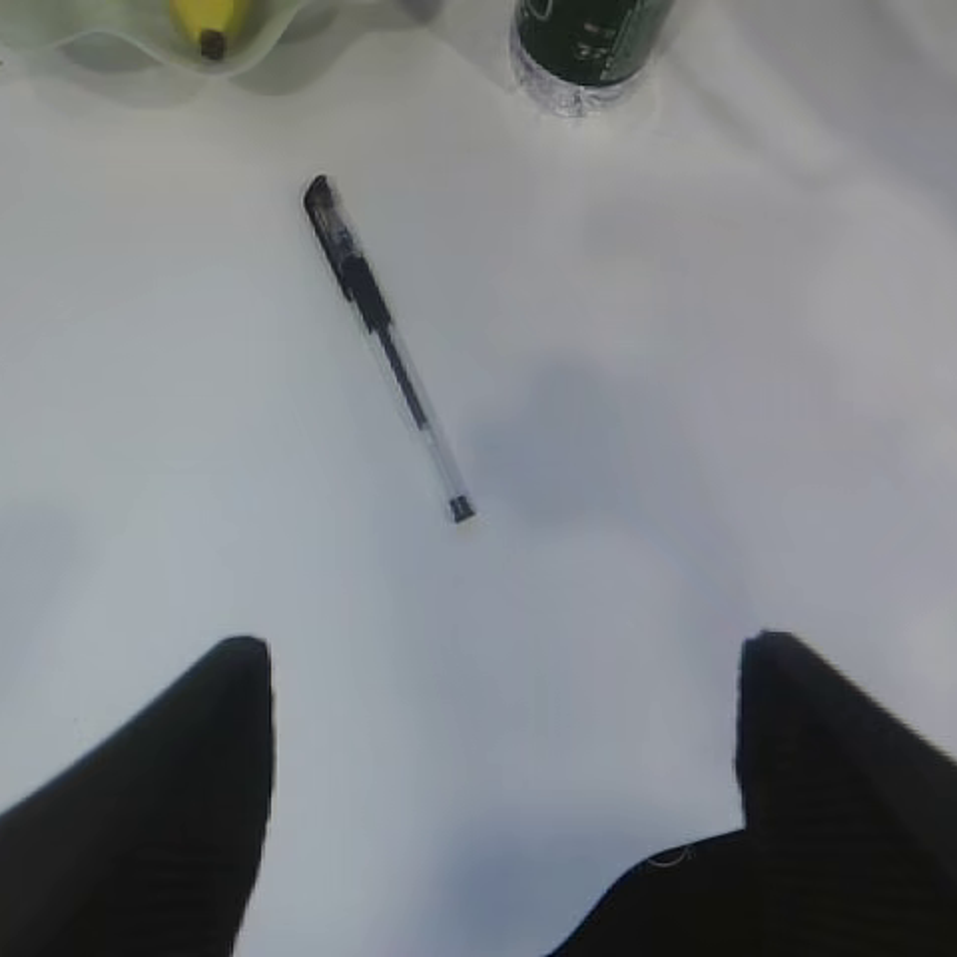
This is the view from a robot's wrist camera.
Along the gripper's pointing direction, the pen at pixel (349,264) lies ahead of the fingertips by 11.3in.
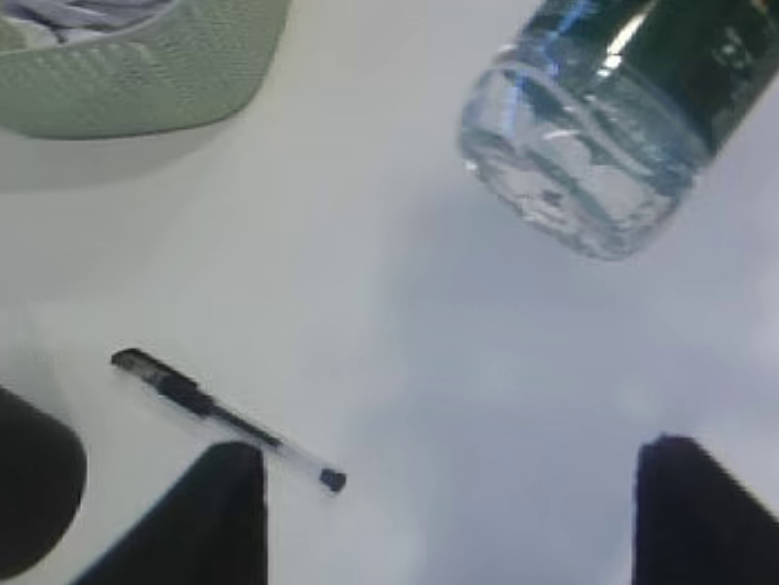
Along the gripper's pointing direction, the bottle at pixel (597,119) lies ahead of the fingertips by 4.7in.
